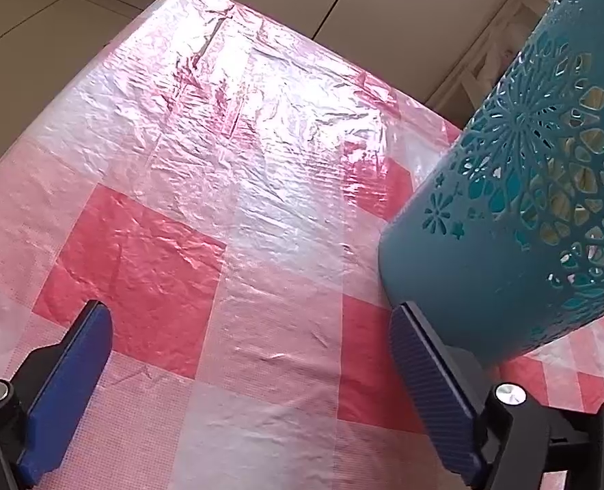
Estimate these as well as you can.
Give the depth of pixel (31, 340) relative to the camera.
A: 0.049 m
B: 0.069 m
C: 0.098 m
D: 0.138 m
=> C
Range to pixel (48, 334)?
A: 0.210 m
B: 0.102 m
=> B
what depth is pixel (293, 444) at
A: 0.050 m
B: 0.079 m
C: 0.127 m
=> C
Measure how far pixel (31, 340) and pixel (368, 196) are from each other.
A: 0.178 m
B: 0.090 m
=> A
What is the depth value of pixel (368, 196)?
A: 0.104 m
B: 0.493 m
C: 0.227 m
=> C
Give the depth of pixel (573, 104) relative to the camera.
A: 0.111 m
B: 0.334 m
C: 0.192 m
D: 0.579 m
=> A
